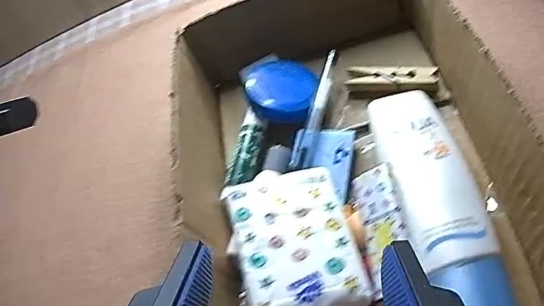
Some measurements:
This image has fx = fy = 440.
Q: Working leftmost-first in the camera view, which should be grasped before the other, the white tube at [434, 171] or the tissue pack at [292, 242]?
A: the tissue pack
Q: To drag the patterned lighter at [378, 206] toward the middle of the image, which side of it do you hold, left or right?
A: left
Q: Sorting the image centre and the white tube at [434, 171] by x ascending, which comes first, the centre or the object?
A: the centre
